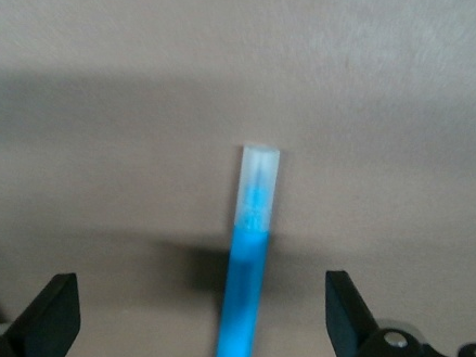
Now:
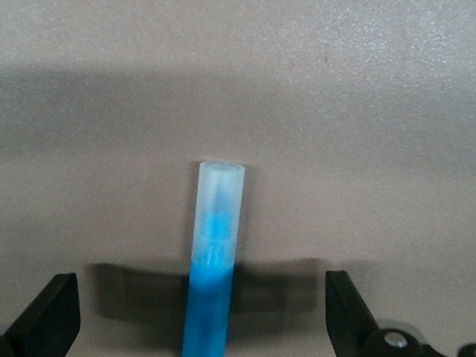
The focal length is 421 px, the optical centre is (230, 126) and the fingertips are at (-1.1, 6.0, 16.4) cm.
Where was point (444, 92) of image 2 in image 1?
[440, 93]
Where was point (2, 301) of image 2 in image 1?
[60, 260]
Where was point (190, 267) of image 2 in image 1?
[232, 234]
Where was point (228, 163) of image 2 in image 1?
[266, 147]
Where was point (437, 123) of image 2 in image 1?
[435, 118]
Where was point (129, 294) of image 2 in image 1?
[178, 260]
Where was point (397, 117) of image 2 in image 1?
[403, 113]
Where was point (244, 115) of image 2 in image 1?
[279, 108]
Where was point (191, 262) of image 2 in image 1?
[234, 229]
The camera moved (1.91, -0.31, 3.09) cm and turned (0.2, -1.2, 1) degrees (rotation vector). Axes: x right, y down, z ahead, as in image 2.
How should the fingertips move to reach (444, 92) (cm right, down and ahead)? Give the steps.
Match in image 1: (440, 93)
Lens distortion: small
Without the rotation = (440, 93) rotated by (-0.2, 1.2, -1) degrees = (450, 90)
Disparity in x = 450 - 444 = 6 px, too small to triangulate
Depth ≈ 14.4 cm
Right of the camera = (x - centre x) × depth / focal length = (444 - 230) × 14.4 / 421 = 7.3 cm
Down from the camera = (y - centre y) × depth / focal length = (92 - 126) × 14.4 / 421 = -1.2 cm
From the fingertips = (right, down, depth) - fingertips = (7.3, -1.2, 14.4) - (-1.1, 6.0, 16.4) = (8.4, -7.2, -2.0) cm
Would the fingertips close on that exact spot? no
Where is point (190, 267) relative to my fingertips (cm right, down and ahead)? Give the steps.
Match in image 1: (232, 234)
Lens distortion: small
Without the rotation = (232, 234) rotated by (-0.2, 1.2, -1) degrees = (243, 235)
Disparity in x = 243 - 190 = 53 px
Pixels from centre = 243 - 230 = 13 px
Depth = (focal length × move right - pixels from centre × move ahead) / disparity = (421 × 1.91 - 13 × 3.09) / 53 = (804.11 - 40.17) / 53 = 763.94 / 53 = 14.4 cm
Right of the camera = (x - centre x) × depth / focal length = (190 - 230) × 14.4 / 421 = -1.4 cm
Down from the camera = (y - centre y) × depth / focal length = (267 - 126) × 14.4 / 421 = 4.8 cm
From the fingertips = (right, down, depth) - fingertips = (-1.4, 4.8, 14.4) - (-1.1, 6.0, 16.4) = (-0.3, -1.2, -2.0) cm
Would the fingertips close on that exact spot? maybe
